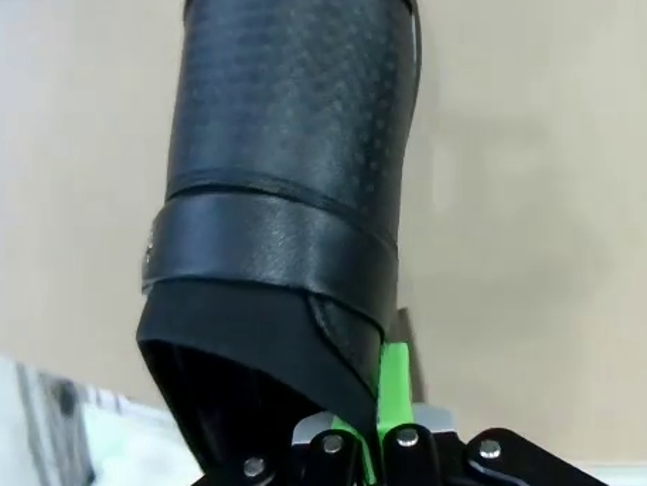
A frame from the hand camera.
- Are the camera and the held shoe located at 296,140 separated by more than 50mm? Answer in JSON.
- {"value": true}
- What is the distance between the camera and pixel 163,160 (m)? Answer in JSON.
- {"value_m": 0.358}
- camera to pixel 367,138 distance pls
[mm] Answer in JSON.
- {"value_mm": 132}
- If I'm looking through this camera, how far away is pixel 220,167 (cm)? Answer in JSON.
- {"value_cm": 12.3}
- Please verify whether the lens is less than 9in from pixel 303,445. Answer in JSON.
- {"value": true}
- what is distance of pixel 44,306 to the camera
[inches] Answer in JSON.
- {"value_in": 16.0}
